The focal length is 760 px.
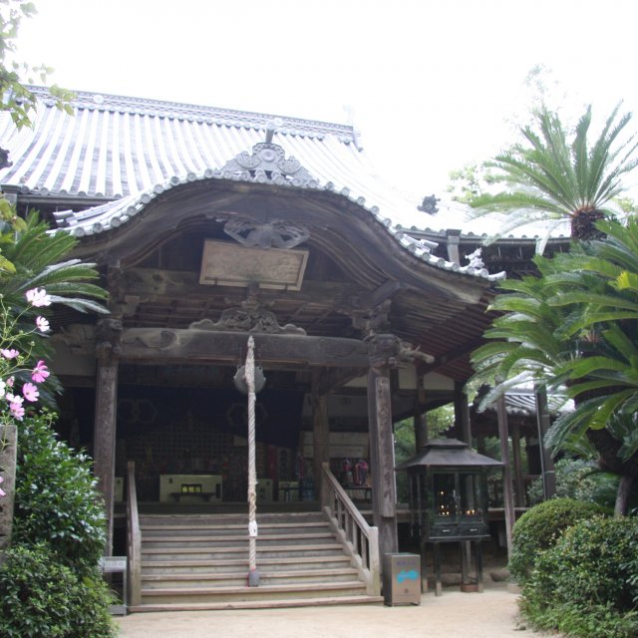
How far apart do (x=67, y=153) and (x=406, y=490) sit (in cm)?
1222

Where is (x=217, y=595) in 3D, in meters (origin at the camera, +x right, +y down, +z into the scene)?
(-1.25, 3.40, 9.30)

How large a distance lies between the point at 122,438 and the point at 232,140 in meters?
7.63

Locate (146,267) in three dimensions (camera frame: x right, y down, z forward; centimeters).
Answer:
(-233, -69, 1020)

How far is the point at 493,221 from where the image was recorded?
48.9 feet

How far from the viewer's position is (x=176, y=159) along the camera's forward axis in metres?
16.0

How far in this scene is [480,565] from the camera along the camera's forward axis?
12344 millimetres

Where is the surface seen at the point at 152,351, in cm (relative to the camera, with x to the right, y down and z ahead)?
(-225, 44, 1016)

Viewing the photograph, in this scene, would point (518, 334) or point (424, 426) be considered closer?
point (518, 334)

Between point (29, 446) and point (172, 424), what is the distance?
9.43 meters

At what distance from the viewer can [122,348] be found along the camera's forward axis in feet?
32.8

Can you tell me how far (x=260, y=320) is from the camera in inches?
420

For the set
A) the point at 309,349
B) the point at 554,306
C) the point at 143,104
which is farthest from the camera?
the point at 143,104

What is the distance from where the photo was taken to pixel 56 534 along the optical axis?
588cm

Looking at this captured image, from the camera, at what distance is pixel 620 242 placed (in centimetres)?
814

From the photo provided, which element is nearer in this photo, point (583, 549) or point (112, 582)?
point (583, 549)

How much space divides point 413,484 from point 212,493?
472 centimetres

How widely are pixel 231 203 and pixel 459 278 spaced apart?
3211mm

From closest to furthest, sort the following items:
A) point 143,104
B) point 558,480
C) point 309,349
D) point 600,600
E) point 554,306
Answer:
point 600,600
point 554,306
point 309,349
point 558,480
point 143,104

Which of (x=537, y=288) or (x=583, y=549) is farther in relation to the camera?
(x=537, y=288)

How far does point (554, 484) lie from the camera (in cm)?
1230

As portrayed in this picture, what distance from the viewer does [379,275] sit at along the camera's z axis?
10547 millimetres

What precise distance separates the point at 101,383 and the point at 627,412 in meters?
6.30
